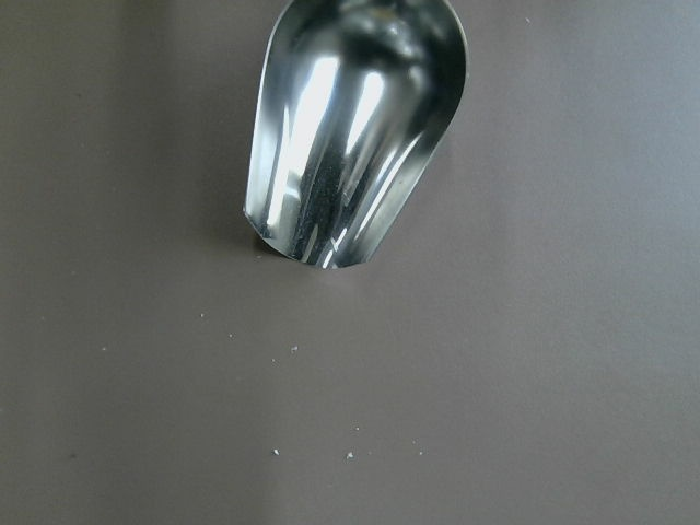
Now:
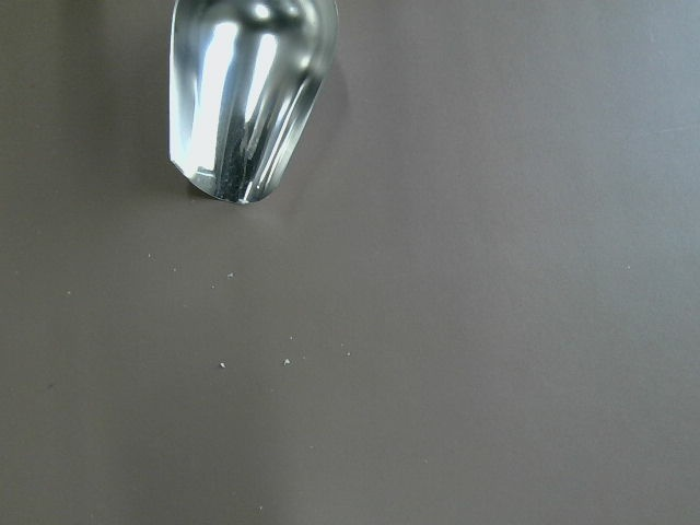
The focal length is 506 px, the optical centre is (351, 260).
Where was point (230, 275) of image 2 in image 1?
[294, 347]
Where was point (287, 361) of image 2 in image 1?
[350, 455]
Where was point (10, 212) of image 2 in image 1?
[39, 243]
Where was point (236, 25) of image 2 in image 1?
[339, 57]
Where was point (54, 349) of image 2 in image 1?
[79, 412]
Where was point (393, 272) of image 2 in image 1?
[481, 365]
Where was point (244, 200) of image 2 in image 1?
[324, 265]
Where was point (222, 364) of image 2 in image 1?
[276, 451]
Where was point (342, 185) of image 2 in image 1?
[435, 257]
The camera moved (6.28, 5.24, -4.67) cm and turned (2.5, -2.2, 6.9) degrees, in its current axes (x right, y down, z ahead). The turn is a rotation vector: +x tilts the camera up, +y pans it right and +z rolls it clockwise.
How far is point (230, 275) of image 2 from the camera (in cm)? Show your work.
Match in image 1: (294, 347)
Lens distortion: small
Without the rotation = (294, 347) rotated by (-2.5, 2.2, -6.9) degrees = (325, 375)
Disparity in y = 375 - 275 = 100 px
Pixels from centre = 375 - 260 = 115 px
Depth = (focal length × move down - pixels from centre × move ahead) / disparity = (506 × 5.24 - 115 × (-4.67)) / 100 = (2651.44 - (-537.05)) / 100 = 3188.49 / 100 = 31.9 cm
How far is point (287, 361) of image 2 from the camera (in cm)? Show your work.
Match in image 1: (350, 455)
Lens distortion: small
Without the rotation = (350, 455) rotated by (-2.5, 2.2, -6.9) degrees = (395, 479)
Disparity in y = 479 - 361 = 118 px
Pixels from centre = 479 - 260 = 219 px
Depth = (focal length × move down - pixels from centre × move ahead) / disparity = (506 × 5.24 - 219 × (-4.67)) / 118 = (2651.44 - (-1022.73)) / 118 = 3674.17 / 118 = 31.1 cm
